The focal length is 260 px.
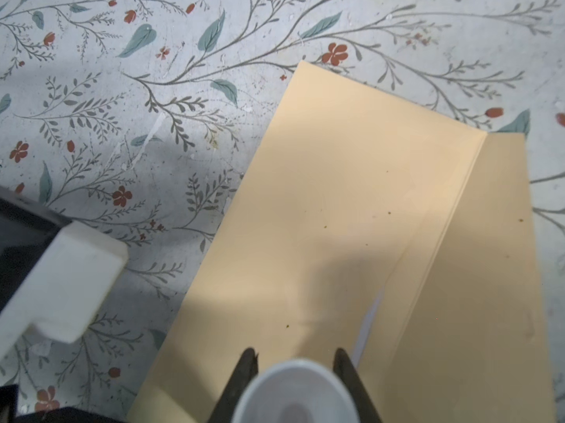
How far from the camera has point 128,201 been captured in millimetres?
179

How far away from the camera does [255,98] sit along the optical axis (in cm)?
17.1

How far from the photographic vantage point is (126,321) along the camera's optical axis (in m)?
0.162

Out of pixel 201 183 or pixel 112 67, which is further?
pixel 112 67

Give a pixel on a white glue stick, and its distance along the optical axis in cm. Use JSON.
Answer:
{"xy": [294, 411], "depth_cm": 6.6}

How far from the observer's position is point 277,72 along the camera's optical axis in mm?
170

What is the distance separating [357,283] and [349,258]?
1.2 centimetres

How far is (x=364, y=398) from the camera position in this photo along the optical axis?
0.217 feet

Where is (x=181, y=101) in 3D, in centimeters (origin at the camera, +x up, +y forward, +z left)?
(7.0, 18.4, 6.8)

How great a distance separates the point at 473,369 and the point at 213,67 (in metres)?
0.219

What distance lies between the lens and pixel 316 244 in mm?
140

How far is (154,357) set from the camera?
0.503 feet

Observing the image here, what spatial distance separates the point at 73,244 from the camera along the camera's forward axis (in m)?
0.081

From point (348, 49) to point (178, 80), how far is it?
117 mm

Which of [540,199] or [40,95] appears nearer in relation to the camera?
[540,199]

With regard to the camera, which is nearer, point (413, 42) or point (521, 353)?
point (521, 353)

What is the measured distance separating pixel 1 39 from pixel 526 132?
404 mm

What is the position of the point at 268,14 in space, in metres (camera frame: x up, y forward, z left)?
(0.126, 0.181, 0.009)
